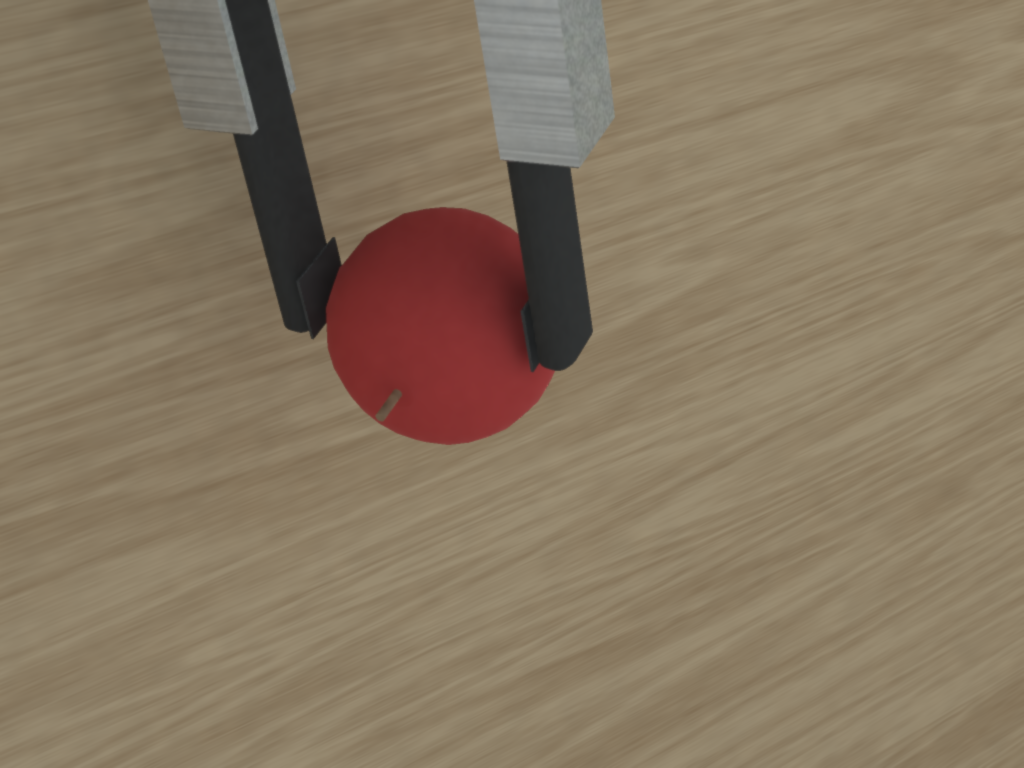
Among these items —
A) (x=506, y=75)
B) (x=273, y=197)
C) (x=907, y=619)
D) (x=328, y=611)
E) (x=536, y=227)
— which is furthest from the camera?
(x=907, y=619)

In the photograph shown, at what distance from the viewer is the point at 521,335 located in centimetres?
45.2

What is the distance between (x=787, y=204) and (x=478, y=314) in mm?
232

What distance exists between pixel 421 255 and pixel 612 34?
0.479 ft

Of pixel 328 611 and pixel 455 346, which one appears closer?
pixel 455 346

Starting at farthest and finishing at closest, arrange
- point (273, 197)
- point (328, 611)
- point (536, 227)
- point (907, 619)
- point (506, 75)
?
point (907, 619), point (328, 611), point (273, 197), point (536, 227), point (506, 75)

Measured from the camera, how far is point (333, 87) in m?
0.503

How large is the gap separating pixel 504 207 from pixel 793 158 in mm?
131

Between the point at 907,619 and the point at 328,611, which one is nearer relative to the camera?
the point at 328,611

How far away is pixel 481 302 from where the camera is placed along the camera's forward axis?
0.446 meters

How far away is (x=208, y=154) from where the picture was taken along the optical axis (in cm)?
48.6

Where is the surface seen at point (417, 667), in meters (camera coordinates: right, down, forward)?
(-0.033, 0.099, 0.621)

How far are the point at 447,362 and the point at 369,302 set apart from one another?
0.083 ft

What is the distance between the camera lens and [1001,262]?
2.449ft

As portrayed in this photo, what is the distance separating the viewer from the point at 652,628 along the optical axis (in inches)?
27.43

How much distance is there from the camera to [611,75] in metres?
0.567

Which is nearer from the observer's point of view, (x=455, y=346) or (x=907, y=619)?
(x=455, y=346)

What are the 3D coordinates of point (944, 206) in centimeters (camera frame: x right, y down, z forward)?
(17.2, -7.0, 70.6)

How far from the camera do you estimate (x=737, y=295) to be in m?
0.649

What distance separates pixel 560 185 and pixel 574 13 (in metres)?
0.049

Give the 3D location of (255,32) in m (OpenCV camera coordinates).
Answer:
(-0.062, -0.085, 0.431)

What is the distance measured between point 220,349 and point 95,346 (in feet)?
0.131

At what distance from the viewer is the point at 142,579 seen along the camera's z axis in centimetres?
53.0
